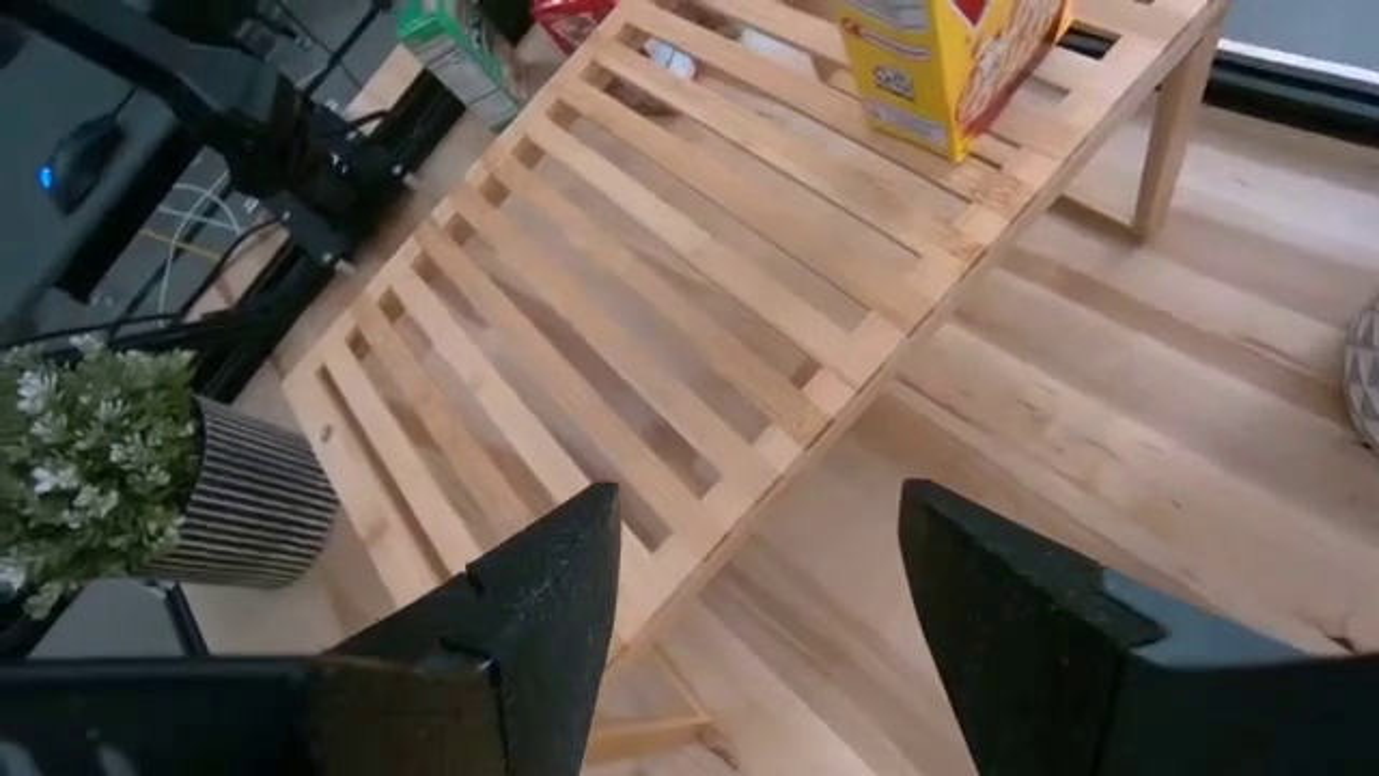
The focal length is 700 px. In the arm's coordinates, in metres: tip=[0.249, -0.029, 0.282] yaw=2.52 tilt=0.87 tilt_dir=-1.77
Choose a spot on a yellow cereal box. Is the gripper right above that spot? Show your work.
Yellow cereal box: pixel (940, 52)
Spot straight below the gripper: (980, 636)
Error right in the image ~ 0.036 m (measured in the arm's xy plane; from this camera angle, the point appears left of the landing spot)
Error up in the image ~ 0.152 m
Image right, in the arm's axes = (cos(yaw), sin(yaw)) = (cos(2.52), sin(2.52)) = (-0.813, 0.582)
Image up, in the arm's axes = (-sin(yaw), cos(yaw)) = (-0.582, -0.813)
Move = error right * image right + error up * image up = 0.036 * (-0.813, 0.582) + 0.152 * (-0.582, -0.813) = (-0.118, -0.103) m
Goal = tip + move = (0.249, -0.029) + (-0.118, -0.103) = (0.131, -0.132) m
Length of the move = sqrt((-0.118)**2 + (-0.103)**2) = 0.157 m
Lined up (within 0.02 m)? 0.157 >= 0.02, so no
